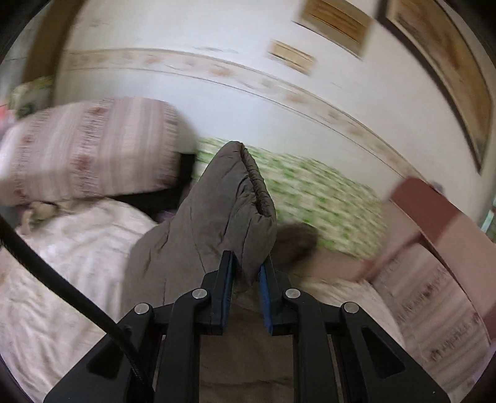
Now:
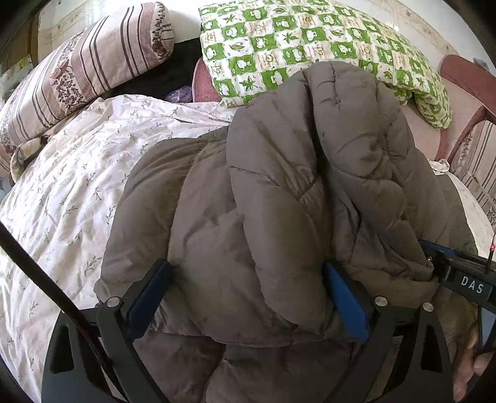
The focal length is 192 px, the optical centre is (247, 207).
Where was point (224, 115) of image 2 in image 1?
hidden
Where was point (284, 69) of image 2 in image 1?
hidden
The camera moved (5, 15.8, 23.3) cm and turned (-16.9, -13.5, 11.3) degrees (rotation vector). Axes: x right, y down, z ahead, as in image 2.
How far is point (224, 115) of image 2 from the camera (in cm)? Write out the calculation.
Same point in image 1: hidden, so can't triangulate
Depth: about 32.8 cm
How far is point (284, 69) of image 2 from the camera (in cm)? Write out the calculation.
Same point in image 1: hidden, so can't triangulate
Depth: about 25.6 cm
